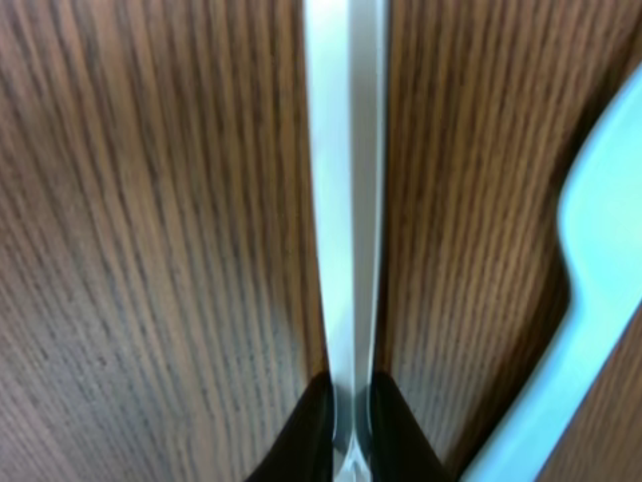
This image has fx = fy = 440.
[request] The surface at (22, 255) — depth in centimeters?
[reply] About 8.0 cm.
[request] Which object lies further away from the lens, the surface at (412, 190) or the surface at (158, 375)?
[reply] The surface at (158, 375).
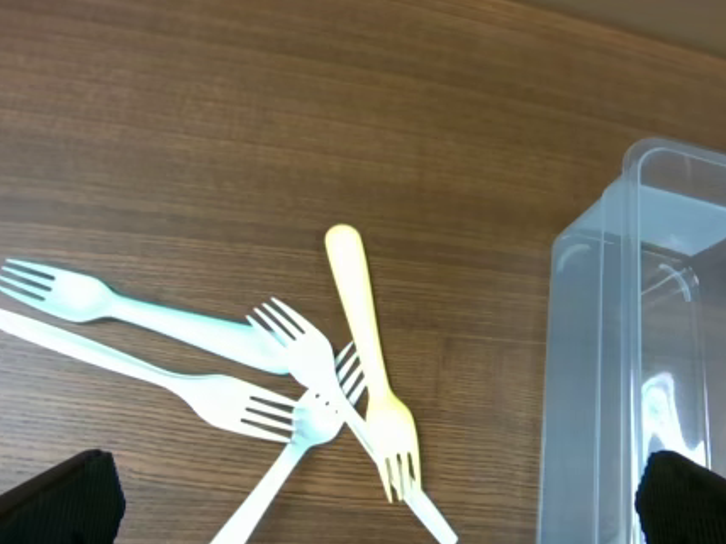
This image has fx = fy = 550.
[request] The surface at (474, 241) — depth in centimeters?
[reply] About 35.5 cm.
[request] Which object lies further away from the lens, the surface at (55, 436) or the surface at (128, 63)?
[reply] The surface at (128, 63).
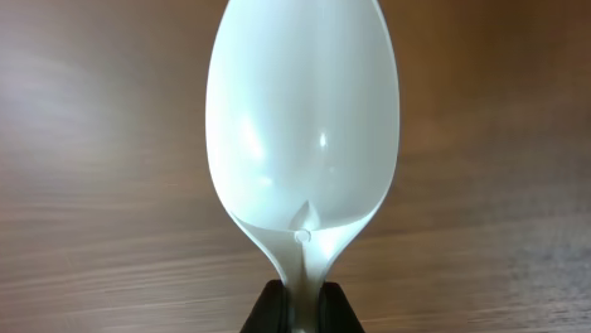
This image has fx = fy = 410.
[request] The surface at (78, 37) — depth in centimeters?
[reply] About 14.5 cm.
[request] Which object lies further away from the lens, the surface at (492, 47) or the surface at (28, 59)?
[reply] The surface at (28, 59).
